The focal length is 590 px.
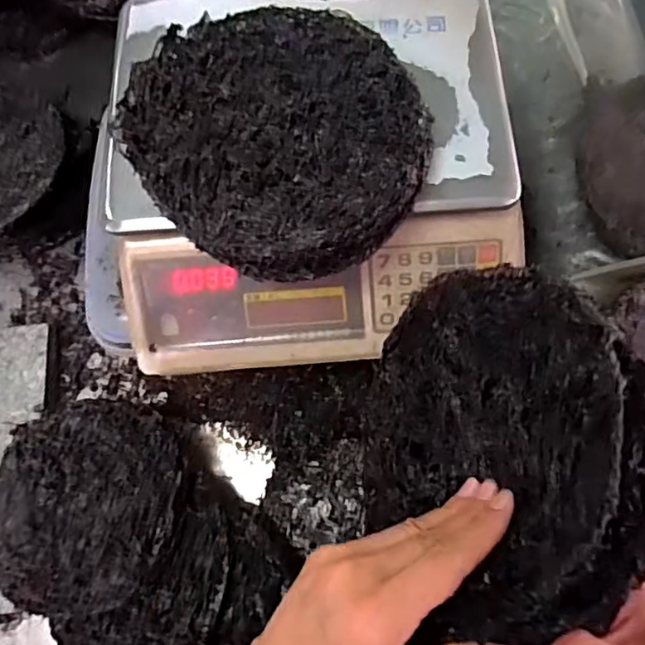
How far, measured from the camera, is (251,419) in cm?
68.0

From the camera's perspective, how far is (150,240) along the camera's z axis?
479 mm

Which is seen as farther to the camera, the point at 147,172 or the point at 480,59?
the point at 480,59

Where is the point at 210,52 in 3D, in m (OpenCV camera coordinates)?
(-0.083, -0.203, 0.442)

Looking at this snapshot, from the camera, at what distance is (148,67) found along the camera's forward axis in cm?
43.5

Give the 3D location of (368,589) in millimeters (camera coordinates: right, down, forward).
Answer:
(20, 112, 254)

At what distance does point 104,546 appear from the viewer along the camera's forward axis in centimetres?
60.8

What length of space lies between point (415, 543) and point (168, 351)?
0.988 ft

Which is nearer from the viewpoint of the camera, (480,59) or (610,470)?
(610,470)

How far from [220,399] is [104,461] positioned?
131 millimetres

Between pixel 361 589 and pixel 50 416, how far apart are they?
510 millimetres

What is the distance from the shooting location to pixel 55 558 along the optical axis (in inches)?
24.14

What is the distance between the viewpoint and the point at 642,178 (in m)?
0.536

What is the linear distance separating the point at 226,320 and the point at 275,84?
0.633 feet

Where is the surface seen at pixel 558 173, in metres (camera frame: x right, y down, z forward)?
(0.240, -0.151, 0.577)

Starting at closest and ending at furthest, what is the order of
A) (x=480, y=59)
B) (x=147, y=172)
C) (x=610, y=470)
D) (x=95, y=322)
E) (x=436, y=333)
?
(x=610, y=470), (x=436, y=333), (x=147, y=172), (x=480, y=59), (x=95, y=322)

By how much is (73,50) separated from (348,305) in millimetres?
645

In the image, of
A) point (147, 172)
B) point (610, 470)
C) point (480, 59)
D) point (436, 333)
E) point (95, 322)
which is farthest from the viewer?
point (95, 322)

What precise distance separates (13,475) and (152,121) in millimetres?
422

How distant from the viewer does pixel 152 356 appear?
514 millimetres

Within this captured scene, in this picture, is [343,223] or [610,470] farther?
[343,223]

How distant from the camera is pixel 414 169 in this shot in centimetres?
40.3

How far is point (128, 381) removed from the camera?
27.96 inches
